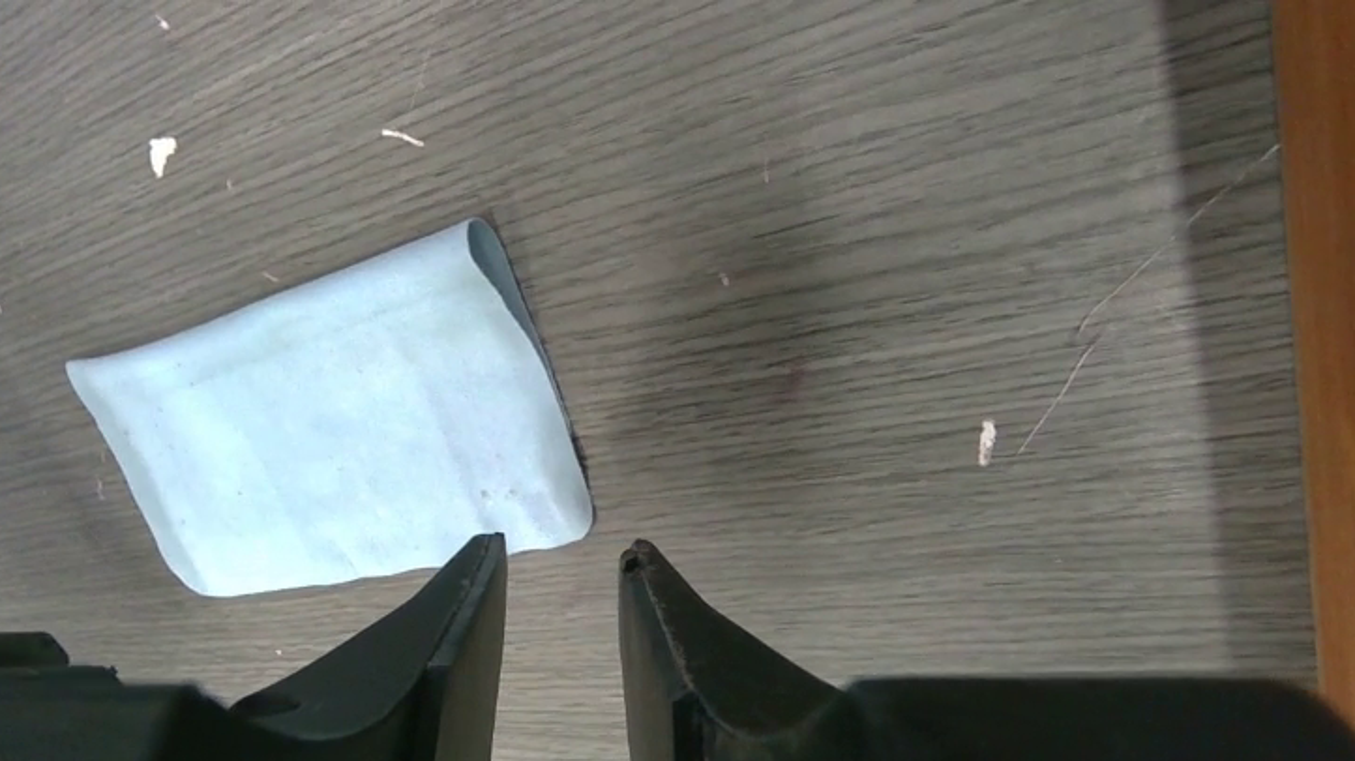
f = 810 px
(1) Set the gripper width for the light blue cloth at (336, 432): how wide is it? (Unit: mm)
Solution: About 73 mm.
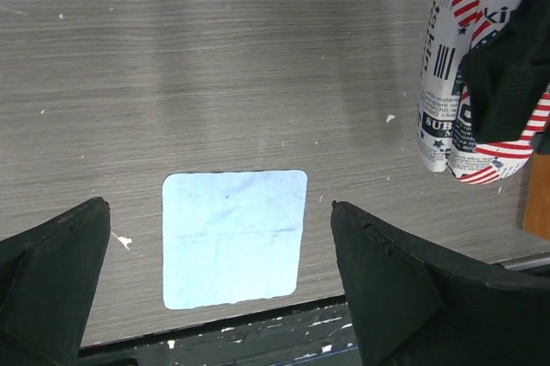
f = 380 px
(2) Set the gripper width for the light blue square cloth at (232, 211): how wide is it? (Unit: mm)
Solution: About 137 mm.
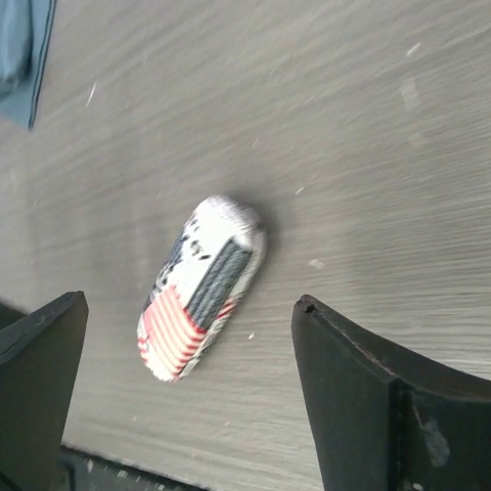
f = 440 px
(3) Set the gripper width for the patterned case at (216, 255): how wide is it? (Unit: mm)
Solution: About 63 mm.
